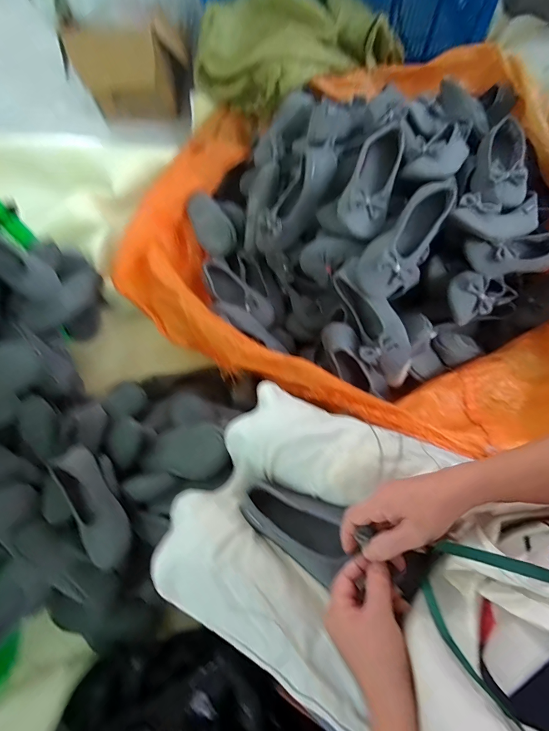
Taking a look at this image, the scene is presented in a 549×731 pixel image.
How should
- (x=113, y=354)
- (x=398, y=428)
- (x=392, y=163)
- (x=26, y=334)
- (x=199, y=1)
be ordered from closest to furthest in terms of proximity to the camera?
(x=398, y=428)
(x=392, y=163)
(x=26, y=334)
(x=113, y=354)
(x=199, y=1)

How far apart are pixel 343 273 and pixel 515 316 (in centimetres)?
48.6

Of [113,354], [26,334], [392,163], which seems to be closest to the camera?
[392,163]

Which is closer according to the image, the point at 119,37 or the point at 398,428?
the point at 398,428

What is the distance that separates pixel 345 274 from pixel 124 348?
0.712 metres

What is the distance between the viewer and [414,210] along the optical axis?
2.076 feet

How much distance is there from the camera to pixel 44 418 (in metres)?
0.803

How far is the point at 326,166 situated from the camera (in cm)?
72.0

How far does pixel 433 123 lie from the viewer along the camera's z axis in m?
0.808

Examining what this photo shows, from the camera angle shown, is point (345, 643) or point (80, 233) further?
point (80, 233)

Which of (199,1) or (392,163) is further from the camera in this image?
(199,1)

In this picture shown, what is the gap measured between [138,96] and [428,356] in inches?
52.57

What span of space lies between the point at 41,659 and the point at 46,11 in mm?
1783

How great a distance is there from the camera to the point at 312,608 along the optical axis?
41.6cm

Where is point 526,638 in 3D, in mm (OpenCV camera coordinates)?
(176, 191, 246)

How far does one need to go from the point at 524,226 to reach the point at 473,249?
0.457 feet

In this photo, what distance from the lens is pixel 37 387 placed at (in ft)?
2.641

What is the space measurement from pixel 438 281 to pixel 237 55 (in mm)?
971

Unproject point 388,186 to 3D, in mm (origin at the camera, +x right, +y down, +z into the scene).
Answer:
(222, -348, 685)

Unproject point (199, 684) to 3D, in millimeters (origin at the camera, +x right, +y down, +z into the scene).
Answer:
(-120, 515, 568)

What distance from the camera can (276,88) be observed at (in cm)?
101.7

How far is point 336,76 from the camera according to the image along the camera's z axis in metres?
1.016

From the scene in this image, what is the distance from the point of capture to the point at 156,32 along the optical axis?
3.576ft
